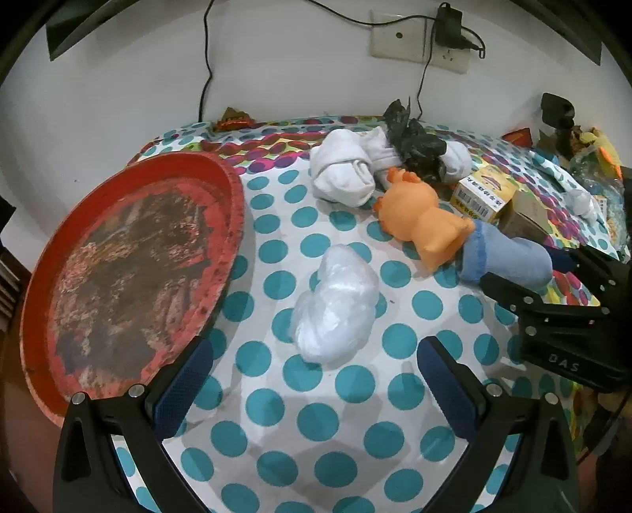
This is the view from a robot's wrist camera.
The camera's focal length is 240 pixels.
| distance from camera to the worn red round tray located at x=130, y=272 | 7.5 inches |
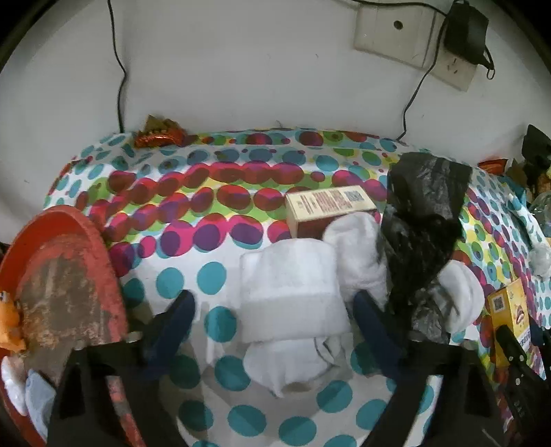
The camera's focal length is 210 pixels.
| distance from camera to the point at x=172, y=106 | 8.3 inches |
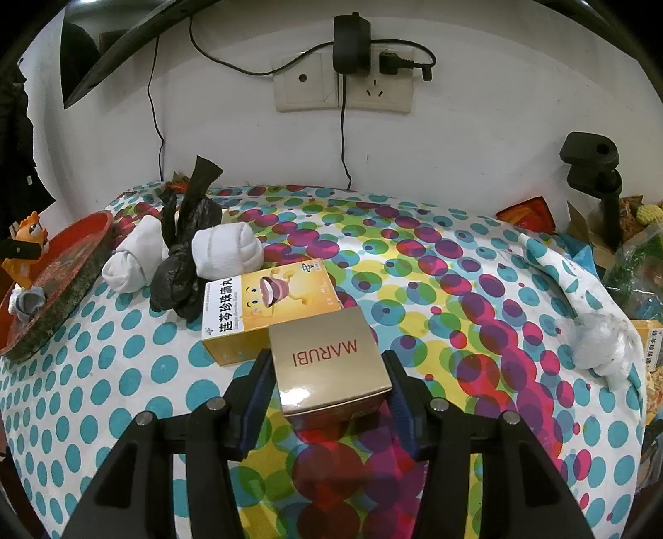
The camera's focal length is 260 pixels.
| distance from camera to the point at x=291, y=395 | 3.6 inches |
